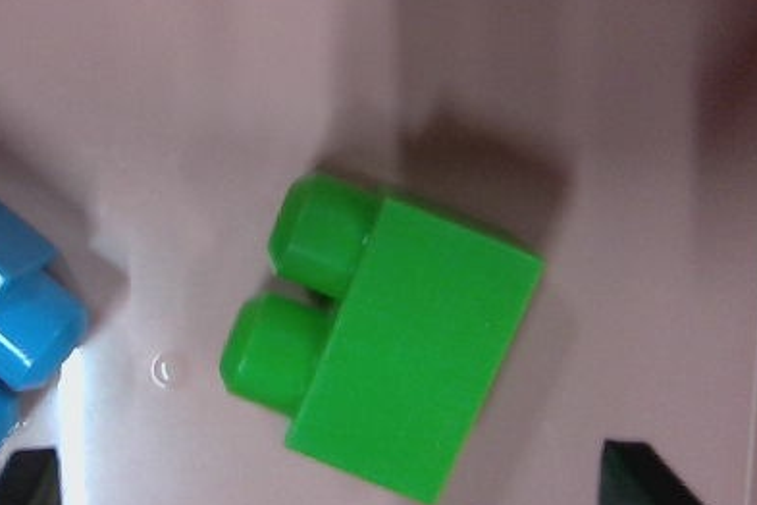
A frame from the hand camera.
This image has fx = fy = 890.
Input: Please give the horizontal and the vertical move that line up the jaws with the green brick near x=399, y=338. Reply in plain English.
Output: 1.9 cm to the right and 1.2 cm up, roughly.
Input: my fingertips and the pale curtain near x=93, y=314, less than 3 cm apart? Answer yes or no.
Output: I can't tell, because I don't see any pale curtain.
